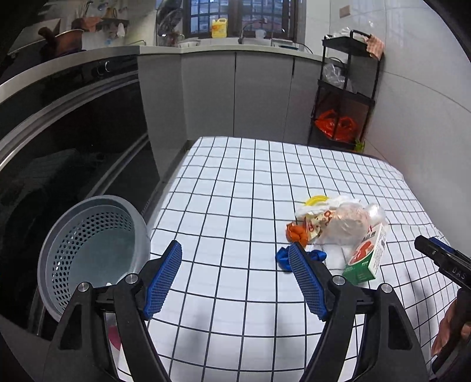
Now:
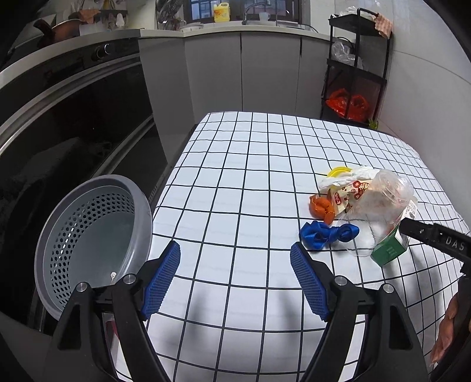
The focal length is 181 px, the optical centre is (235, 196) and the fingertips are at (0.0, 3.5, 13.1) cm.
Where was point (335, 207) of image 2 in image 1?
[308, 234]
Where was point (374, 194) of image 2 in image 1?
[343, 223]
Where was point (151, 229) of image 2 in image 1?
[149, 248]
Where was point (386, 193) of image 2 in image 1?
[356, 221]
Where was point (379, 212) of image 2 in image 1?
[350, 237]
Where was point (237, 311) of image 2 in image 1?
[224, 319]
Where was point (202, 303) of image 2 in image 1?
[194, 311]
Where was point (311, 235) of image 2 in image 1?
[285, 258]
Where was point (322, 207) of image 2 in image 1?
[297, 234]
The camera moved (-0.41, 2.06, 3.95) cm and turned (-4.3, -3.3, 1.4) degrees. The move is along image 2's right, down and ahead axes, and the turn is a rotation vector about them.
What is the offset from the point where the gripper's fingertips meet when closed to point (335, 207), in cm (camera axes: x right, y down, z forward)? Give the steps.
In image 1: (308, 234)
Lens distortion: too large to triangulate
Estimated depth ≈ 21.3 cm
Right of the camera ≈ 13.1 cm
Down from the camera ≈ 1.5 cm
Offset = (right, down, depth) − fingertips = (13.1, 1.5, 21.3) − (0.0, 3.5, 13.1) = (13.1, -2.0, 8.2) cm
Between the fingers? no
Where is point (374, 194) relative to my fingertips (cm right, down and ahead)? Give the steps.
In image 1: (343, 223)
Lens distortion: too large to triangulate
Estimated depth ≈ 18.2 cm
Right of the camera ≈ 17.7 cm
Down from the camera ≈ -0.2 cm
Offset = (right, down, depth) − fingertips = (17.7, -0.2, 18.2) − (0.0, 3.5, 13.1) = (17.7, -3.7, 5.1) cm
Between the fingers? no
